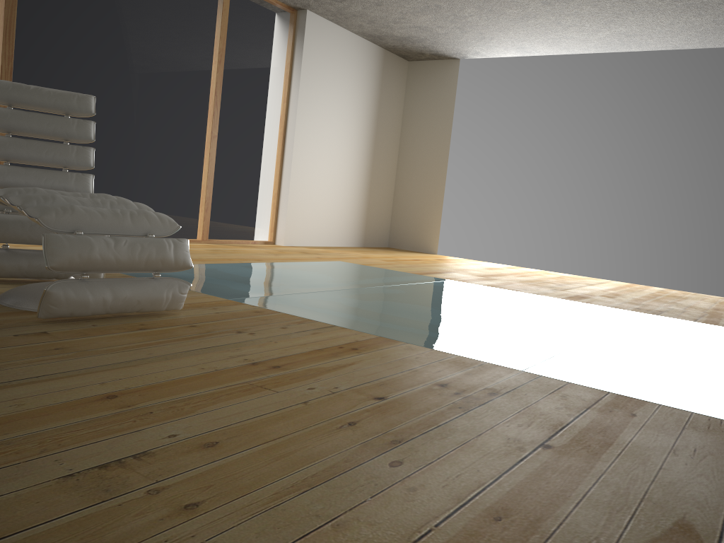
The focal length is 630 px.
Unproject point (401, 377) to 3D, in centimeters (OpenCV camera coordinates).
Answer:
(12, 38, 190)

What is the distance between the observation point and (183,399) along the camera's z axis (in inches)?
59.0

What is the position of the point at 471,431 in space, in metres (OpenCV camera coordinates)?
(0.26, 0.43, 1.49)

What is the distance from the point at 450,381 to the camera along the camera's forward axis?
1922 mm

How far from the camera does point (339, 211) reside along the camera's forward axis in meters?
7.36

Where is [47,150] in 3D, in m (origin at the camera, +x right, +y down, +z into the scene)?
(-1.68, -0.55, 3.36)

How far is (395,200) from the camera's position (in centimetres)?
830

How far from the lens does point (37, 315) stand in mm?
2093

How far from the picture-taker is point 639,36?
614 centimetres

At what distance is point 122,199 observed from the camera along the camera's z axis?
2701 millimetres

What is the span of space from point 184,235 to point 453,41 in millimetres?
3690

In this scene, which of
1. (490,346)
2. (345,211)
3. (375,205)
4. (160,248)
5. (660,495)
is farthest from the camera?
(375,205)

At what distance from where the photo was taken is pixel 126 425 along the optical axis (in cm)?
130

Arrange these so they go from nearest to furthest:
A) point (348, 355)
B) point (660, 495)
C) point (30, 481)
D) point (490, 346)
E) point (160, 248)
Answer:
point (30, 481) → point (660, 495) → point (348, 355) → point (160, 248) → point (490, 346)

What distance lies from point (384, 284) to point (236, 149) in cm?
263

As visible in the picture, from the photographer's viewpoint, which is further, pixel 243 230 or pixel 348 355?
pixel 243 230

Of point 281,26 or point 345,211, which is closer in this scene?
point 281,26

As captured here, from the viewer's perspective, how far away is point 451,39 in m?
6.95

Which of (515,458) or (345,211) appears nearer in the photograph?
(515,458)

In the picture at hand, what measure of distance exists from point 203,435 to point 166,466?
0.16 m

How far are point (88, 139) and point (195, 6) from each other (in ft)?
8.11

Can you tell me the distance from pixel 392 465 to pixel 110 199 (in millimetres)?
1913

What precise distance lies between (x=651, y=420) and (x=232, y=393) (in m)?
1.15
